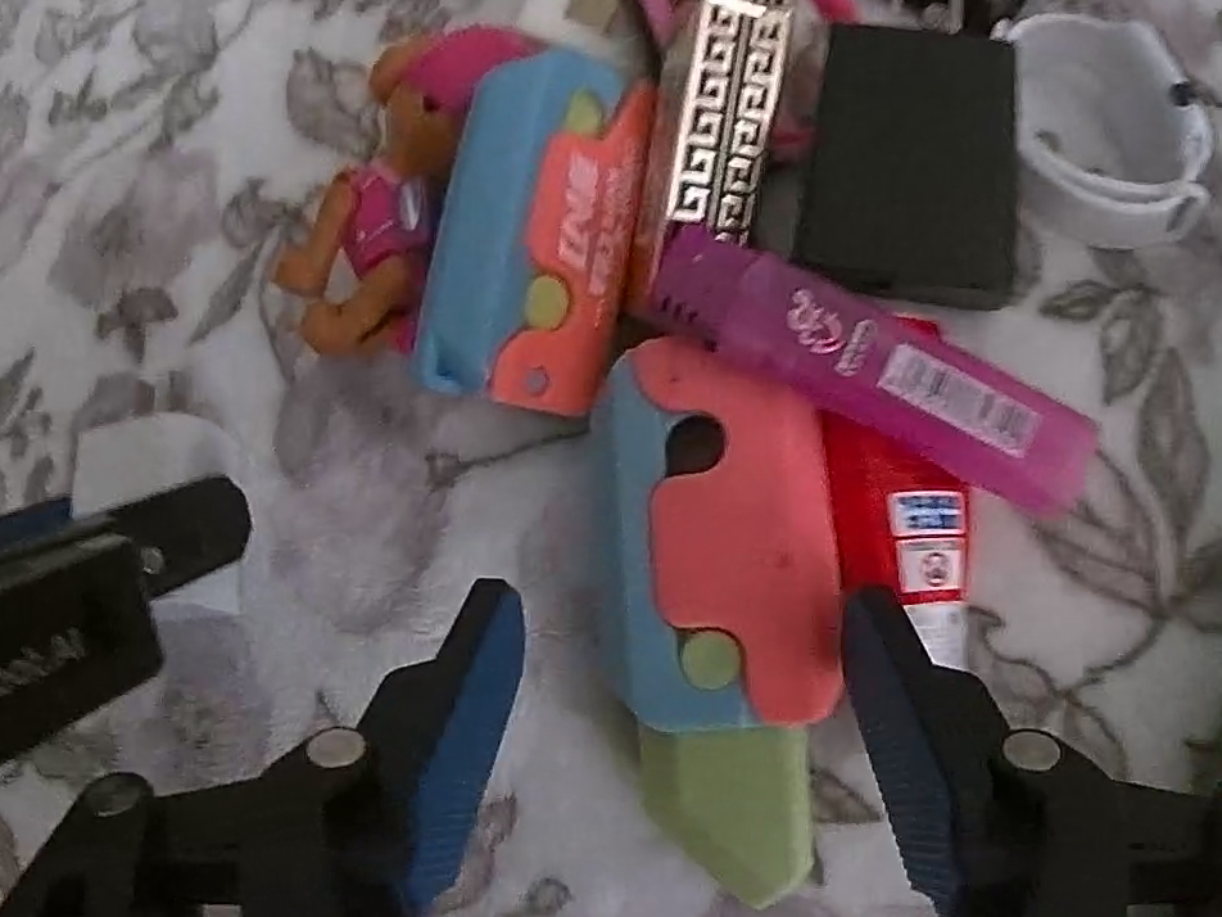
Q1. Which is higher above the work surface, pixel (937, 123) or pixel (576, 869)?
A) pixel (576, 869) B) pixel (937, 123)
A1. B

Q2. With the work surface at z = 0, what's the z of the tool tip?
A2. 0.7in

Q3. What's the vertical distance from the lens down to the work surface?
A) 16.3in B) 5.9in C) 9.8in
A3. B

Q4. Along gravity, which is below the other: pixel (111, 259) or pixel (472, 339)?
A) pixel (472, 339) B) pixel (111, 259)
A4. B

